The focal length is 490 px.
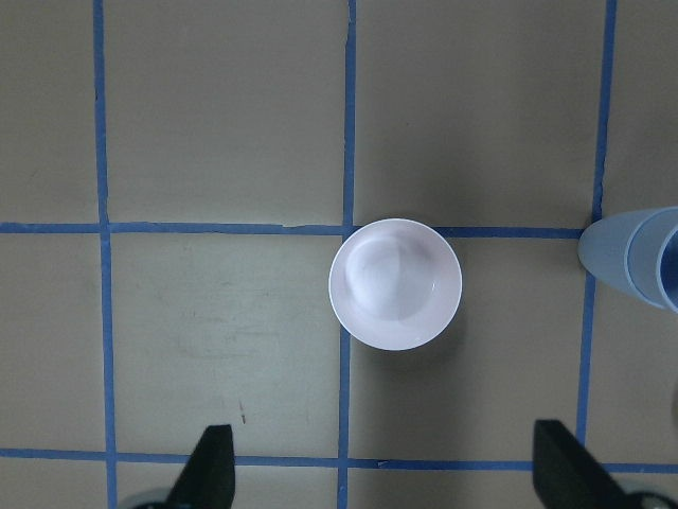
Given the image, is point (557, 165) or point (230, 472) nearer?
point (230, 472)

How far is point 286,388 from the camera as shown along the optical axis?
0.499 meters

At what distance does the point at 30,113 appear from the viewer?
47.7cm

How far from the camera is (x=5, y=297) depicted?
49.5cm

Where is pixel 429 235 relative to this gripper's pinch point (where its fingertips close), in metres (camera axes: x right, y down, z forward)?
(0.067, -0.075, 0.290)

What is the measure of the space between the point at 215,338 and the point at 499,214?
30.8cm

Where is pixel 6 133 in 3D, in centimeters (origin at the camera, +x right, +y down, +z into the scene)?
(-33.1, -11.8, 47.9)

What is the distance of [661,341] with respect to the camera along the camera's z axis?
0.486 metres

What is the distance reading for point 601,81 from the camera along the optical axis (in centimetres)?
46.2

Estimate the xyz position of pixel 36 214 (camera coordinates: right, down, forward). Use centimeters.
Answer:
(-30.6, -3.9, 48.6)

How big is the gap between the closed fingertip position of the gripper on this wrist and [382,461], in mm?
379

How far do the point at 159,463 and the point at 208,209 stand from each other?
27.1cm

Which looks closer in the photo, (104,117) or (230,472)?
(230,472)

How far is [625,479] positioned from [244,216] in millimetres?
472

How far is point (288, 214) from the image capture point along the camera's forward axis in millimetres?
481

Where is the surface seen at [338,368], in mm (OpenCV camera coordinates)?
(-5, 116, 496)

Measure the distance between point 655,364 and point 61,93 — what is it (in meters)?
0.643

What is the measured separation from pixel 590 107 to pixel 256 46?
322 mm

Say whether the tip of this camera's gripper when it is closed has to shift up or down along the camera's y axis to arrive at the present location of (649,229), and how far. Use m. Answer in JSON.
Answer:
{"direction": "up", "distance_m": 0.076}

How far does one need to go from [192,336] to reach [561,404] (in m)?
0.380

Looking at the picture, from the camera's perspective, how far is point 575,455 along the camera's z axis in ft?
0.402

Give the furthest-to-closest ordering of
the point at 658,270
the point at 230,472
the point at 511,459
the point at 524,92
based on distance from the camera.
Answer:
the point at 511,459
the point at 524,92
the point at 658,270
the point at 230,472

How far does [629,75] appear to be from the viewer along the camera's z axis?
1.513 feet

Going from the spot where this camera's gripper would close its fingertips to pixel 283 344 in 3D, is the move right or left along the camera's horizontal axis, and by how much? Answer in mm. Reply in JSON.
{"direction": "left", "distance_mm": 73}

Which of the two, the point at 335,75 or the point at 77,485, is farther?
the point at 77,485

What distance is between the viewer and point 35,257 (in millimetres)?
491

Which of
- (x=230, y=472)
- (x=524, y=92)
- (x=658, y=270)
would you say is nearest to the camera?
(x=230, y=472)
